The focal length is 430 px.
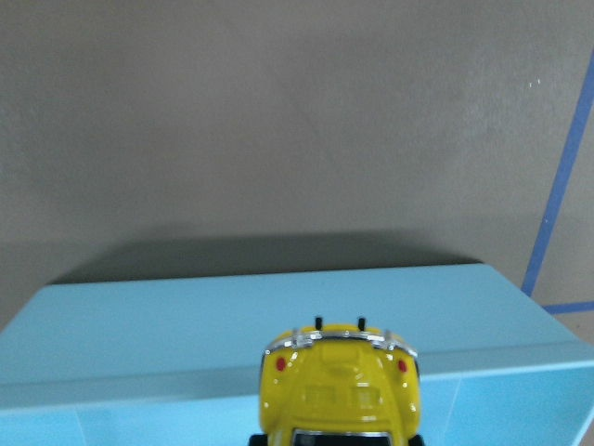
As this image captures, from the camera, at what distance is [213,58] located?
215 mm

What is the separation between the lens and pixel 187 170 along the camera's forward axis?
24.0 cm

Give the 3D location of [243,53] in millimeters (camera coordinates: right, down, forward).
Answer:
(-27, -85, 216)

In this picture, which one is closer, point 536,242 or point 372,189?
point 372,189

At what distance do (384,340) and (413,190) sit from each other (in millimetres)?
159

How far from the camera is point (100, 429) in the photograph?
31.9cm

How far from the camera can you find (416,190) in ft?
0.867

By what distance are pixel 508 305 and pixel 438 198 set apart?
74mm

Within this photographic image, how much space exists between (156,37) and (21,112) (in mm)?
79

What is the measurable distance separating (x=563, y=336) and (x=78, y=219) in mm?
271

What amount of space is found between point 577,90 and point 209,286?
0.801ft

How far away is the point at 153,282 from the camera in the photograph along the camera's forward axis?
25.9 centimetres

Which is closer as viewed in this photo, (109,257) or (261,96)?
(261,96)

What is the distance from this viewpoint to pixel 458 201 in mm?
272

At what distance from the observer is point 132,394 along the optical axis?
0.179 metres

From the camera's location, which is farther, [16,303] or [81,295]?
[16,303]

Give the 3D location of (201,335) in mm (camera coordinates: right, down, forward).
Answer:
(-48, 57, 215)

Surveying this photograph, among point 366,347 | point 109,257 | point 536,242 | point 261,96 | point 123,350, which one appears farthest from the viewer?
point 536,242

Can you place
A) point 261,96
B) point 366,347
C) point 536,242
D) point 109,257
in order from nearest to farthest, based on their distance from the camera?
point 366,347, point 261,96, point 109,257, point 536,242

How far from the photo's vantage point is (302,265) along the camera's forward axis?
28.0 centimetres

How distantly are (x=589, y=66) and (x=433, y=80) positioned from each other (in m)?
0.092

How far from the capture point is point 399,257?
28.7cm

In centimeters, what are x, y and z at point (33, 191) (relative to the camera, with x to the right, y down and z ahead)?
(-14.4, -1.6, 23.4)
